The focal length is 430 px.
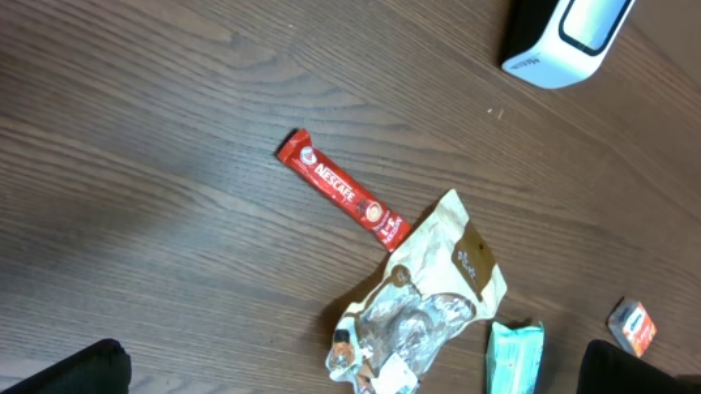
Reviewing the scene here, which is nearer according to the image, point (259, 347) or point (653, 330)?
point (259, 347)

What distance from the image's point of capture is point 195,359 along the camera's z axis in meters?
0.352

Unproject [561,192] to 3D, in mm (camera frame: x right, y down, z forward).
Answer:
(266, -5, 533)

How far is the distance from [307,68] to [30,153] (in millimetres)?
217

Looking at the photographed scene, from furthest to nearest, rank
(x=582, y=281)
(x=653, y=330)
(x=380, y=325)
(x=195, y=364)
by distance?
(x=653, y=330), (x=582, y=281), (x=380, y=325), (x=195, y=364)

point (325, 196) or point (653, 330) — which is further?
point (653, 330)

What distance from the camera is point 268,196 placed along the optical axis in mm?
366

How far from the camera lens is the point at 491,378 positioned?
499 mm

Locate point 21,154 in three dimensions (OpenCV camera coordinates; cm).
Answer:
(-22.5, -2.9, 28.7)

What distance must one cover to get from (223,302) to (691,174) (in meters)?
0.719

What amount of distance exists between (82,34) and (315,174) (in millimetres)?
197

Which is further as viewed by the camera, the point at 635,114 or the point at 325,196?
the point at 635,114

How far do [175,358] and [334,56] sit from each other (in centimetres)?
29.2

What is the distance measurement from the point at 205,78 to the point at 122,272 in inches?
6.42

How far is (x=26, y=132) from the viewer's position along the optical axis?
0.287 m

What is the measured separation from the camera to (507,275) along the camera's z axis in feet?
1.656

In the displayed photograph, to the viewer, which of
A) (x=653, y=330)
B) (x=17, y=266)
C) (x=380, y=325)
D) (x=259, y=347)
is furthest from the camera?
(x=653, y=330)

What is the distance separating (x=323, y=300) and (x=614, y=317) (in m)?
0.454

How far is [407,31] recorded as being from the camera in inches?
16.26

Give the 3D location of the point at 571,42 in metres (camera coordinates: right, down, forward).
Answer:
(0.215, -0.150, 0.417)

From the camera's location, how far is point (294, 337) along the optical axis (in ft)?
1.279

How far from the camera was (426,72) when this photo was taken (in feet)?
1.399

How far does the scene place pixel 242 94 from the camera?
34.9cm
